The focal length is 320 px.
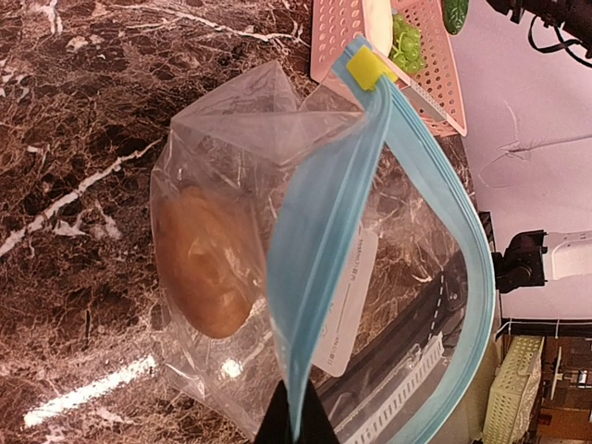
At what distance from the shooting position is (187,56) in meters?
0.217

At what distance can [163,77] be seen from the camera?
205 millimetres

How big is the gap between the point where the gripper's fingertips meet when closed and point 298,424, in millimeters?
27

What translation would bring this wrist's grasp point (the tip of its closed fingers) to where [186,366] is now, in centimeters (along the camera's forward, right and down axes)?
(10.5, -7.3, 4.6)

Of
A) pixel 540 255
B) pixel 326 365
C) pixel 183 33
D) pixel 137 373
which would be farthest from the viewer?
pixel 540 255

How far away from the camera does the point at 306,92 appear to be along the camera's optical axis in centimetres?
29.1

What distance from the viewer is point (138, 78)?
0.193 meters

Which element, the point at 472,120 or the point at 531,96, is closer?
the point at 531,96

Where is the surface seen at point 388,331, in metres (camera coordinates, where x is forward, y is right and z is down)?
(0.337, 0.115, 0.124)

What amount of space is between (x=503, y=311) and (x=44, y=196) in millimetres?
875

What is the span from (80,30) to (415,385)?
1.697 ft

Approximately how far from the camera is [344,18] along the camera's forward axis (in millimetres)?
268

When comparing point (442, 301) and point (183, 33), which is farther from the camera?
point (442, 301)

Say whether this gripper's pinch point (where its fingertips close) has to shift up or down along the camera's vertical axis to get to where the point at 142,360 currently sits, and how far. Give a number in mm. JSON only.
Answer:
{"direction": "down", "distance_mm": 36}

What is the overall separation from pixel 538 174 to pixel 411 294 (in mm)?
435

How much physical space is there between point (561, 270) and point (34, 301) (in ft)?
1.894

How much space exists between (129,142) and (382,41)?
280 mm

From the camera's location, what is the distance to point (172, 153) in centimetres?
20.7

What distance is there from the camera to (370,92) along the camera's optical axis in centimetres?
8.1

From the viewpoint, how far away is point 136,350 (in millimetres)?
178

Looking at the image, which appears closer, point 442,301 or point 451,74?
point 451,74

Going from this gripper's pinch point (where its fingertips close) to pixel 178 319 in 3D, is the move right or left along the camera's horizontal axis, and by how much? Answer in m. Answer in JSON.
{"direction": "left", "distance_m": 0.076}

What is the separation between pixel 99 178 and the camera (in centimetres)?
17.5

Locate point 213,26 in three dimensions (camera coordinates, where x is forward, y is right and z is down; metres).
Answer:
(0.233, -0.065, -0.169)

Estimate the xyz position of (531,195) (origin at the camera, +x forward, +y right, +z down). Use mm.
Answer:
(536, 517, -58)

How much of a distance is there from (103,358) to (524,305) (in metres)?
0.816

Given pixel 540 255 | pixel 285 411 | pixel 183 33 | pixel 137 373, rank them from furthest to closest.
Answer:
pixel 540 255
pixel 183 33
pixel 137 373
pixel 285 411
